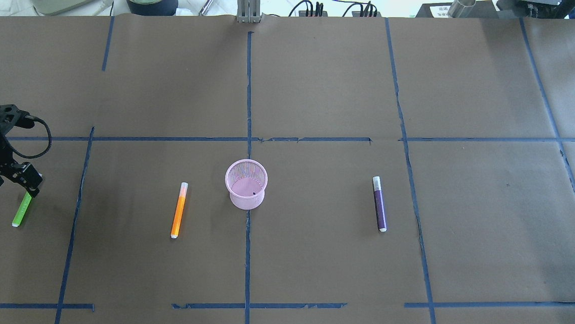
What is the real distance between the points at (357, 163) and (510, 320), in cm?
46.6
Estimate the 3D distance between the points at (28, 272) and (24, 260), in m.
0.032
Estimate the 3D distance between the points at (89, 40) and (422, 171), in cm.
97.1
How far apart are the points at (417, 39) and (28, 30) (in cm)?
112.6
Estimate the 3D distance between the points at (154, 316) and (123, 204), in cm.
26.4
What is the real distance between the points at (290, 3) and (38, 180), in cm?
94.4
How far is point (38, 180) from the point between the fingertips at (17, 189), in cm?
8.8
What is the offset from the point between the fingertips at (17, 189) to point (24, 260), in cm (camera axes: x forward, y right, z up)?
-2.4, 3.1, -15.7
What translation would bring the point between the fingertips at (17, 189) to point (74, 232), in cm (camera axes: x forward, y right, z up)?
0.1, 12.9, -9.9
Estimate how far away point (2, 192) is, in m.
0.841
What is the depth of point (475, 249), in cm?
80.3
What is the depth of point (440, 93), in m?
0.947
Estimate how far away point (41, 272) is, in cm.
77.6
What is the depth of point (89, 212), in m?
0.825
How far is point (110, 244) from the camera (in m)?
0.798
